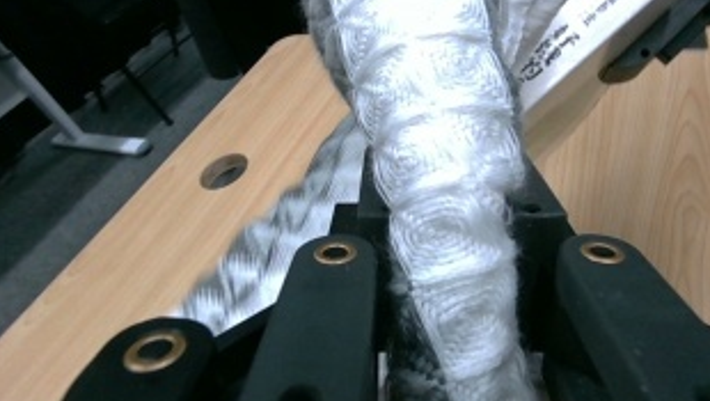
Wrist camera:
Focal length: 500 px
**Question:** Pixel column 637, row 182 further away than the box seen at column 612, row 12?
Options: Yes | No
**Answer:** Yes

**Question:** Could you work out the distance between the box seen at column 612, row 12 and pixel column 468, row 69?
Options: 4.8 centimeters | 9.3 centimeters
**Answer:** 9.3 centimeters

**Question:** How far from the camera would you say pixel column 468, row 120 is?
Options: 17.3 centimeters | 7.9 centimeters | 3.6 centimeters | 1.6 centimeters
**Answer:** 7.9 centimeters

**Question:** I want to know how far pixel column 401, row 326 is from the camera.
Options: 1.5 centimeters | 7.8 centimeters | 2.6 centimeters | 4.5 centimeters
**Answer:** 7.8 centimeters

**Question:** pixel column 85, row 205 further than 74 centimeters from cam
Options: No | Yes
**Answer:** Yes

